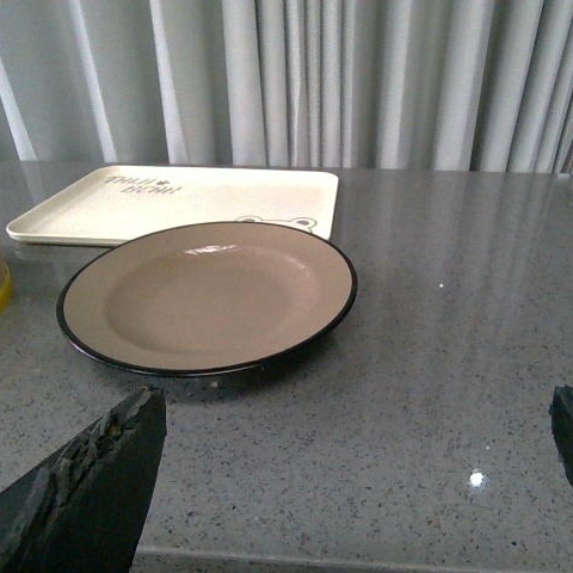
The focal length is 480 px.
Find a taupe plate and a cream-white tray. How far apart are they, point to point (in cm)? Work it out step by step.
Taupe plate: pixel (211, 297), depth ≈ 40.3 cm
Cream-white tray: pixel (119, 203), depth ≈ 65.1 cm
Gap in the image plane ≈ 21.9 cm
Depth gap = 65.1 - 40.3 = 24.8 cm
Straight-line distance = √(gap in the image plane² + depth gap²) = √(21.9² + 24.8²) = 33.1 cm
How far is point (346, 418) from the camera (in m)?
0.311
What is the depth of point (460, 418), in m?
0.311
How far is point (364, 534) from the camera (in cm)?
24.1
